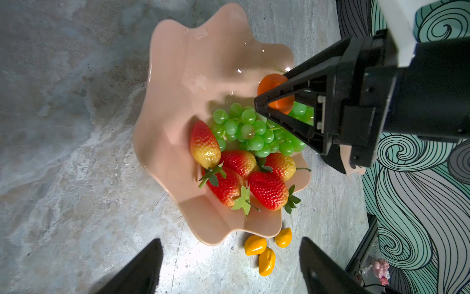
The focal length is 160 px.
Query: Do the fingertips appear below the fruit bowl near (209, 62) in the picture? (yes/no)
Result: Yes.
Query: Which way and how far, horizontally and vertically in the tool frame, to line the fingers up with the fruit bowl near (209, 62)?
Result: It's 0.028 m left and 0.086 m up.
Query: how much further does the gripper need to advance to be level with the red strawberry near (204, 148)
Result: That'd be 0.101 m.
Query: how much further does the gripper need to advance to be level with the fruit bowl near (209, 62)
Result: That'd be 0.172 m.
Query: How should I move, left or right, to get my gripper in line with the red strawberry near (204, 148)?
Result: The answer is left.
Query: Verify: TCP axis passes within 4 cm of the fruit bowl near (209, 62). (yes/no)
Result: no
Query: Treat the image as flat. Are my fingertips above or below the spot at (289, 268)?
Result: In the image, the fingertips are above the spot at (289, 268).
